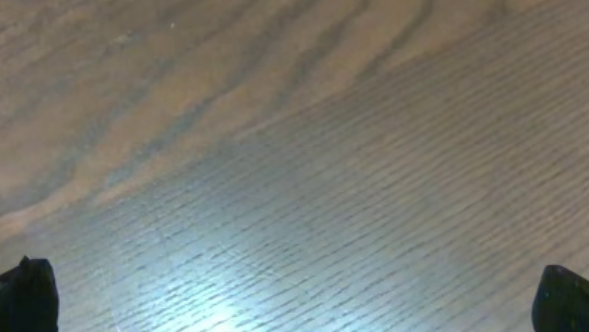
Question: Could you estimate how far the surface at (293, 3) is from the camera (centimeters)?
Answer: roughly 21.9cm

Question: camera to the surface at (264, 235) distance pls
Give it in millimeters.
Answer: roughly 241mm

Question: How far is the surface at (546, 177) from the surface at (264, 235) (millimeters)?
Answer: roughly 145mm

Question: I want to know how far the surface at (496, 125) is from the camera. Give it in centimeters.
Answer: roughly 23.6cm

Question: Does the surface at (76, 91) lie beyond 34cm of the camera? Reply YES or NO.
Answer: NO

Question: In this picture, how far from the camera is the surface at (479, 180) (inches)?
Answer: roughly 9.5in

